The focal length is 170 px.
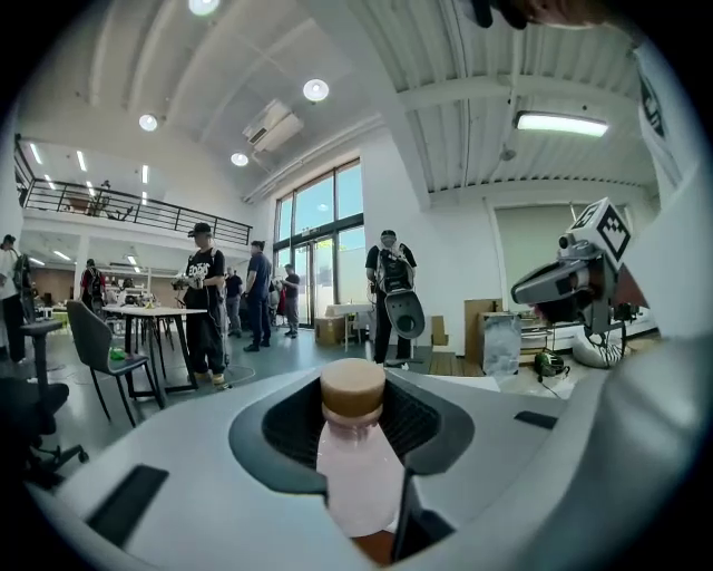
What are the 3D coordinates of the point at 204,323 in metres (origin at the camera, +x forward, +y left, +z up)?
(1.288, 1.451, -0.368)

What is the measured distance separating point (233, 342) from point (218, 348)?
5.551 ft

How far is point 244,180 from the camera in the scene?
495.5 centimetres

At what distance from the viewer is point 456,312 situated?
7.939ft

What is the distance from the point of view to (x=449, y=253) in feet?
8.172

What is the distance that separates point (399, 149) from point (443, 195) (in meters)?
1.512

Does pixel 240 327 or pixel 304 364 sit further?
pixel 240 327

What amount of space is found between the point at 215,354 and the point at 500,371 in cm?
330.6

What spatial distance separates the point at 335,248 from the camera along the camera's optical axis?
391.2cm

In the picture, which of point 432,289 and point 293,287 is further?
point 293,287

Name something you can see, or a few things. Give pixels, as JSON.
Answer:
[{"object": "bottle", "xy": [357, 457]}]

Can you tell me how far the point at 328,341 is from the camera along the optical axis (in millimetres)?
2963

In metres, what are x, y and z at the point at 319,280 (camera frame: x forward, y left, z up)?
(4.205, 0.890, 0.142)

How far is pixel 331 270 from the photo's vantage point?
4016 millimetres

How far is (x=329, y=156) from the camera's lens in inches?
148.15

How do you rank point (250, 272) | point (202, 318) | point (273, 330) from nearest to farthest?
point (202, 318)
point (250, 272)
point (273, 330)

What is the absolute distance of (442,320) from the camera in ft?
8.196

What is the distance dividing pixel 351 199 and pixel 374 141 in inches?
59.24
